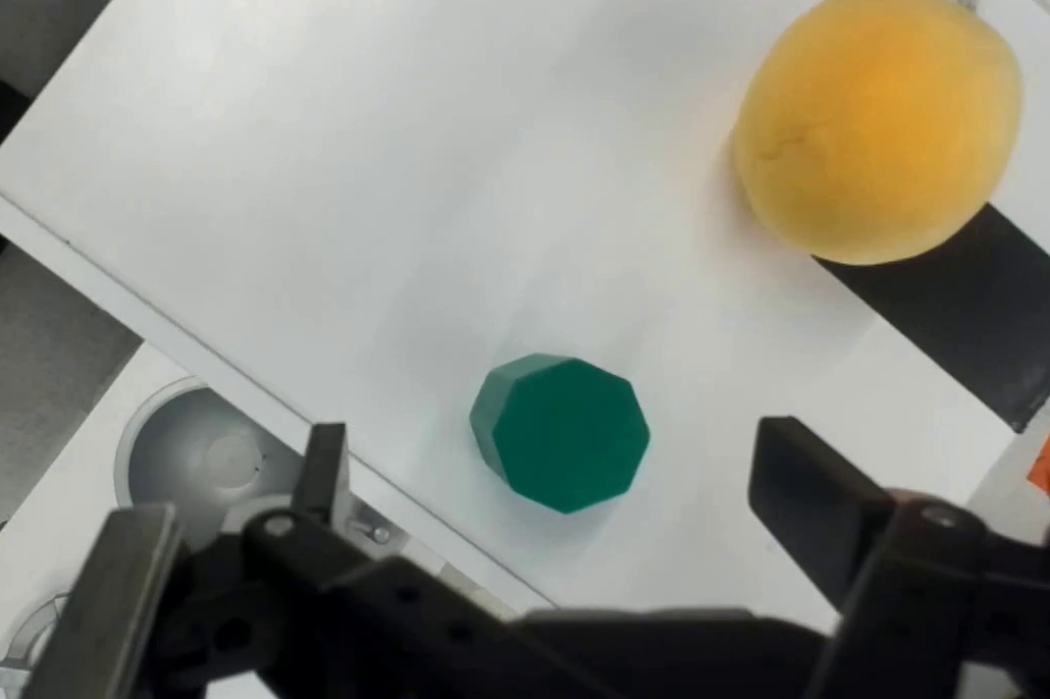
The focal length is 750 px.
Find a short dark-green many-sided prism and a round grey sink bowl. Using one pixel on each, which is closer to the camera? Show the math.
Short dark-green many-sided prism: at (563, 434), depth ≈ 18.9 cm
Round grey sink bowl: at (204, 462), depth ≈ 61.4 cm
Depths: 18.9 < 61.4
Closer to the camera: short dark-green many-sided prism
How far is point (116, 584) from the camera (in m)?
0.098
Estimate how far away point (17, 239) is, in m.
0.217
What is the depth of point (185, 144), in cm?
22.1
